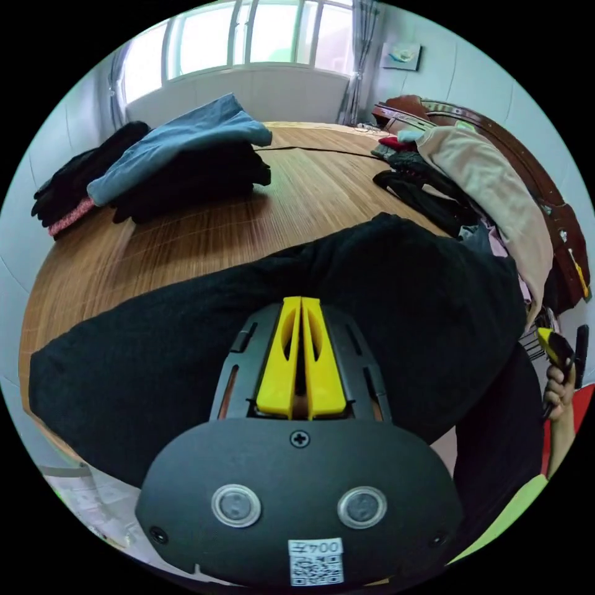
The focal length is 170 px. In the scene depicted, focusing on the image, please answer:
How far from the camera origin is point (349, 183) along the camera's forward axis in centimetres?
45.1

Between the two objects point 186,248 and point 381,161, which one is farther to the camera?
point 381,161

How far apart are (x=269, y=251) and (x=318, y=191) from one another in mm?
260

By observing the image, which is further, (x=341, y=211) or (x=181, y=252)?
(x=341, y=211)

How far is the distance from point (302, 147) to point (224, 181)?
1.844 feet

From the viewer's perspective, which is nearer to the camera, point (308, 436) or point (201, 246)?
point (308, 436)

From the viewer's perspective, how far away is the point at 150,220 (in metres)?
0.319

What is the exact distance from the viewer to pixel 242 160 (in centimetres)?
28.7

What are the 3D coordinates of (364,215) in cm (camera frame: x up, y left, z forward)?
(20.7, -15.4, 36.7)

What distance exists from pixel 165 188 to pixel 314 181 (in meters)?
0.389

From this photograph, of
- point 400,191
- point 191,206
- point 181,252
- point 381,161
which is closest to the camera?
point 181,252

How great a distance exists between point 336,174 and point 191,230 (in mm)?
473

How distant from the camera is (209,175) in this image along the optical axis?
0.938 feet

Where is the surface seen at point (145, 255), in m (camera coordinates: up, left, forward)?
(0.097, 0.317, 0.267)

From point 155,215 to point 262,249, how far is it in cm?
32.6

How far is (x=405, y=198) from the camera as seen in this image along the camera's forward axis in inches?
17.34

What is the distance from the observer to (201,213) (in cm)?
33.3

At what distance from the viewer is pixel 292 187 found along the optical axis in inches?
15.87

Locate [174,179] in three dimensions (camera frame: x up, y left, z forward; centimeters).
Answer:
(26.0, 26.3, 25.4)

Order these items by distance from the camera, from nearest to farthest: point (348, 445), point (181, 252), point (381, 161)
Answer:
point (348, 445) < point (181, 252) < point (381, 161)

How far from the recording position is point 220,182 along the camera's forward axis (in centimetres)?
31.2

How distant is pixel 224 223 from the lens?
316mm

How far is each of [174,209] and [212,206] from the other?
0.105 metres
